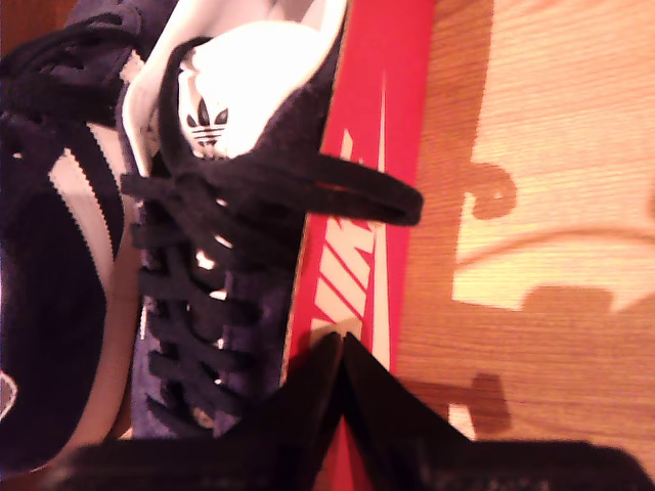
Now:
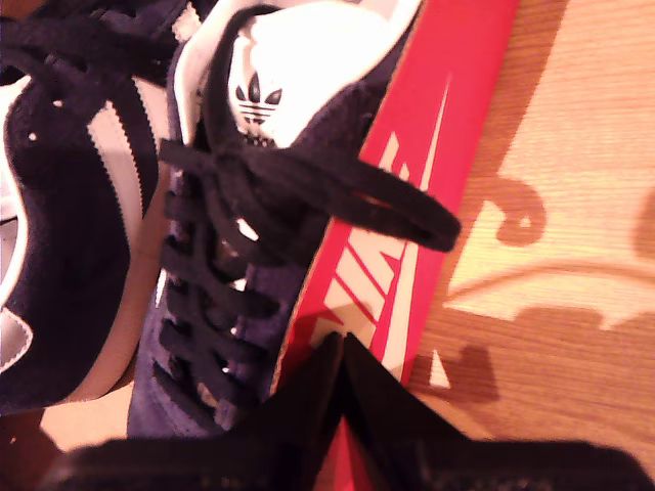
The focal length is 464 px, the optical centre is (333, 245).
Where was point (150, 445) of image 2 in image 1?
on the gripper
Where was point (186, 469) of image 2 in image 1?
on the gripper
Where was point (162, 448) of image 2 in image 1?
on the gripper
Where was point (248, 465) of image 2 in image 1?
on the gripper
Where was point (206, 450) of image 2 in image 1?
on the gripper
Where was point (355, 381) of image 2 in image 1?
on the gripper
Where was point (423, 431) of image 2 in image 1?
on the gripper
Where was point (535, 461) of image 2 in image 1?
on the gripper
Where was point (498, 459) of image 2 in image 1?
on the gripper
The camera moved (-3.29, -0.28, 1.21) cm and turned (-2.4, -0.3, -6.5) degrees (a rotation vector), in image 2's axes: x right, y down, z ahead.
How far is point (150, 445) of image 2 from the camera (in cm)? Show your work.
Same point in image 1: it moves with the camera, so can't triangulate
Depth ≈ 5.7 cm
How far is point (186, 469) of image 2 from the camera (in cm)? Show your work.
Same point in image 1: it moves with the camera, so can't triangulate
Depth ≈ 5.3 cm
